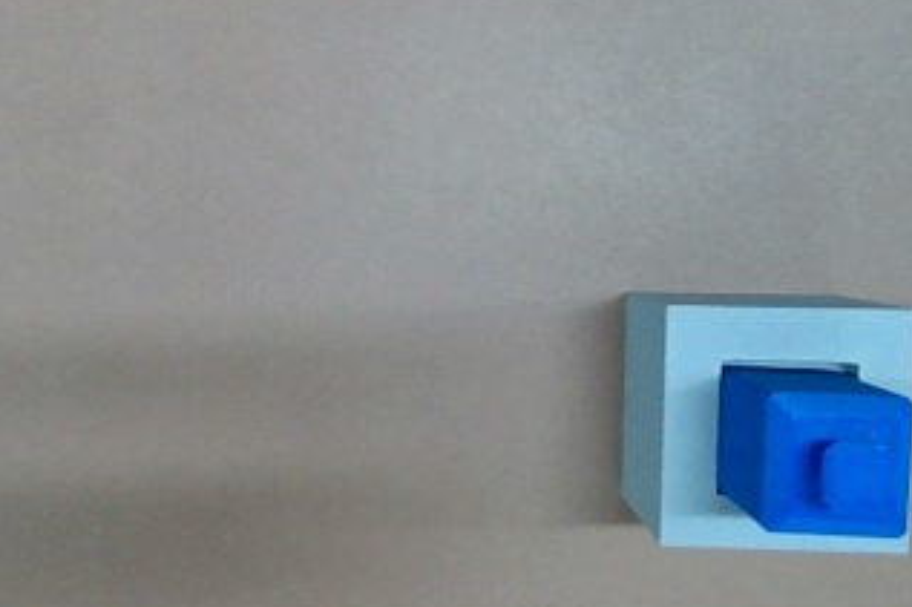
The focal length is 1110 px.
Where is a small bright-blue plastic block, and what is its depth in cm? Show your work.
Pixel: (815, 444)
Endpoints: (716, 445), (909, 456)
Size in the image = √((909 − 716)² + (456 − 445)²) = 193 px
Physical size ≈ 6.5 cm
Depth = focal length × physical size / size in the image = 1110 × 6.5 / 193 = 37.4 cm
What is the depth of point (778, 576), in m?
0.486
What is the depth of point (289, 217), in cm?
49.3
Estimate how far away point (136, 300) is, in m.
0.500
